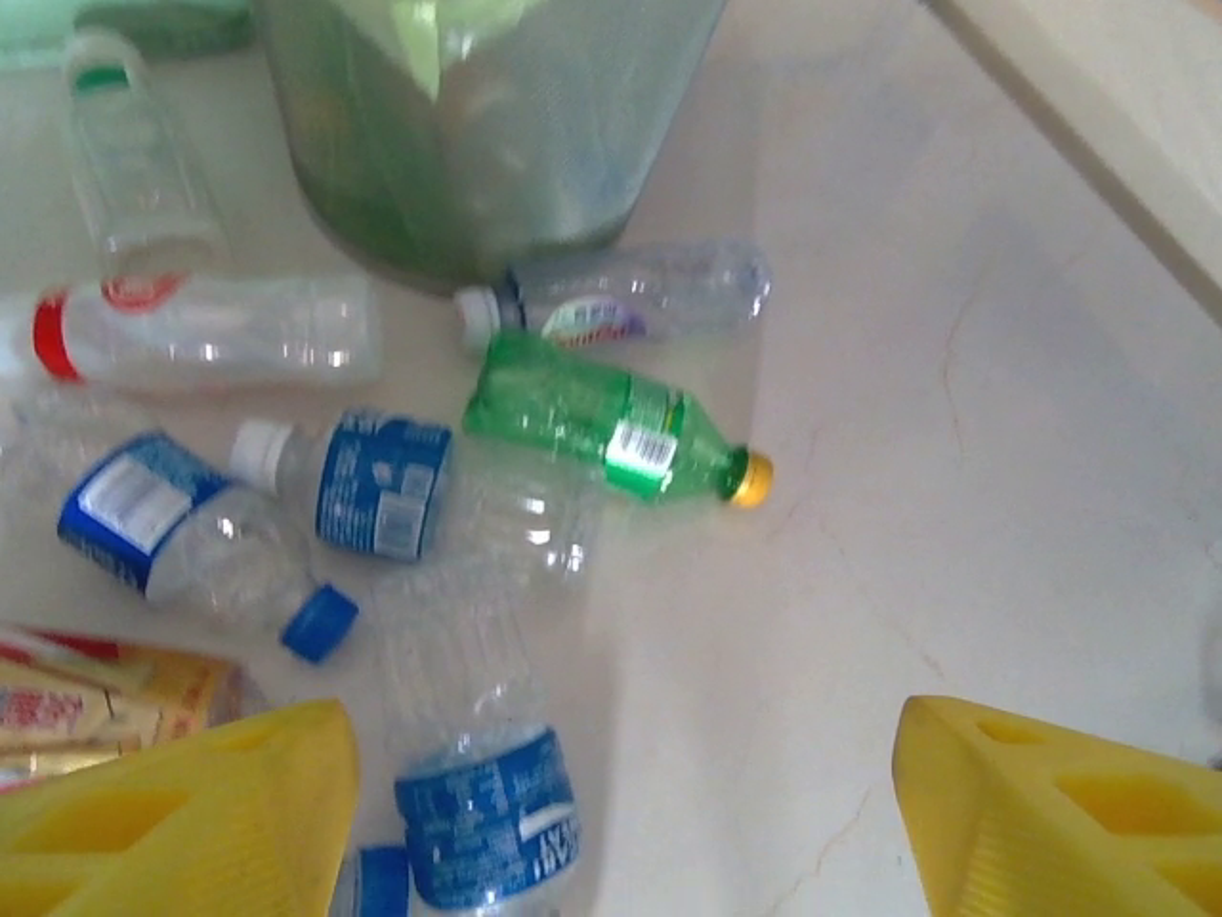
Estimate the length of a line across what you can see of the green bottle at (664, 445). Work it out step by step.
Real size ≈ 15.7 cm
Edge pixels: (482, 376), (769, 485)
Apparent size = √((769 - 482)² + (485 - 376)²) = 307 px
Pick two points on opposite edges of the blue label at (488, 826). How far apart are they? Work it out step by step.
Real size ≈ 6.0 cm
Edge pixels: (409, 854), (574, 798)
Apparent size = √((574 - 409)² + (854 - 798)²) = 174 px
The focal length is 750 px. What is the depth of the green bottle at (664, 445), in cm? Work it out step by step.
Depth = focal length · real size / apparent size = 750 · 15.7 / 307 = 38.4 cm
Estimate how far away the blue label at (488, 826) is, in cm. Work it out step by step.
Depth = focal length · real size / apparent size = 750 · 6.0 / 174 = 25.9 cm
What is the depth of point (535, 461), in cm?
35.6
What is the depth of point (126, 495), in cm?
28.6
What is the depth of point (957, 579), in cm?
42.8
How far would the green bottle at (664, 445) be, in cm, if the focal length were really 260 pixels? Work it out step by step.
Depth = focal length · real size / apparent size = 260 · 15.7 / 307 = 13.3 cm
